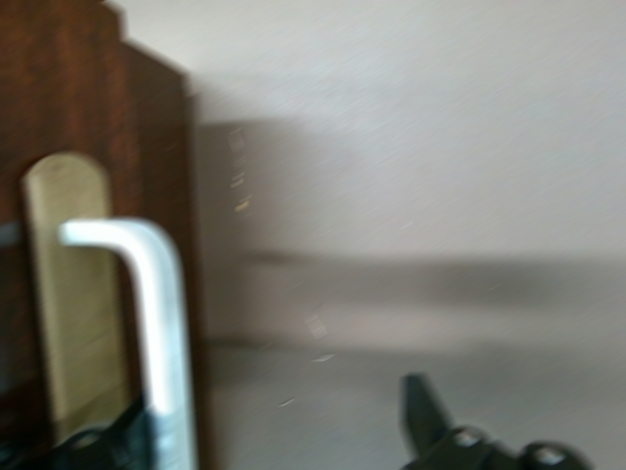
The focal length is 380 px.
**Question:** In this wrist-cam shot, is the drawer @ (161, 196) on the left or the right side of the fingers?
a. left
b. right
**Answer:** a.

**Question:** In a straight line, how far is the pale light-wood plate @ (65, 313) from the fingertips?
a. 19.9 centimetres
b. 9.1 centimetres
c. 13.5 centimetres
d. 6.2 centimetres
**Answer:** b.

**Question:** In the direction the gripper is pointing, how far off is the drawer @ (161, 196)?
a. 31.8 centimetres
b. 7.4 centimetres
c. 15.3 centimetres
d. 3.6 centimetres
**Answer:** b.

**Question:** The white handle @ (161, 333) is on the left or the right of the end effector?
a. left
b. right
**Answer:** a.

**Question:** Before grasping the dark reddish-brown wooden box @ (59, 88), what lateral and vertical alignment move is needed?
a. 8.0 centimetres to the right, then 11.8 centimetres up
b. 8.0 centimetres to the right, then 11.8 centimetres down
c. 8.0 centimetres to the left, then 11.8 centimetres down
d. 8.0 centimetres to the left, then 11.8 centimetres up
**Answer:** d.

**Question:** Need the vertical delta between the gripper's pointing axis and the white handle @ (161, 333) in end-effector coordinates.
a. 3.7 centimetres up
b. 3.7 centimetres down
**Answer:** a.

